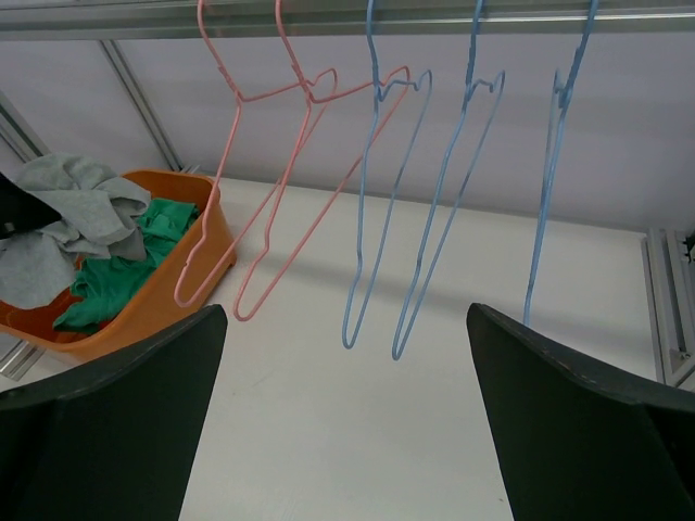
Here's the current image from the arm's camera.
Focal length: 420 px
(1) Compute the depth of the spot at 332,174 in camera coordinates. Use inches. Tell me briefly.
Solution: About 38.0 inches from the camera.
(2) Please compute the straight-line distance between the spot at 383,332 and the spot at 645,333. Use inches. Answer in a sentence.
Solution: It's about 15.7 inches.
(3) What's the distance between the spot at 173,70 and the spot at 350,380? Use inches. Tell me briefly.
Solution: About 29.7 inches.
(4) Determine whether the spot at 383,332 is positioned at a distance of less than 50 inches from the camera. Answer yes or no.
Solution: Yes
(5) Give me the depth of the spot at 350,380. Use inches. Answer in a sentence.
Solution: Its depth is about 26.0 inches.
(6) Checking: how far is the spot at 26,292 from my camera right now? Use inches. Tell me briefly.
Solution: Close to 19.8 inches.
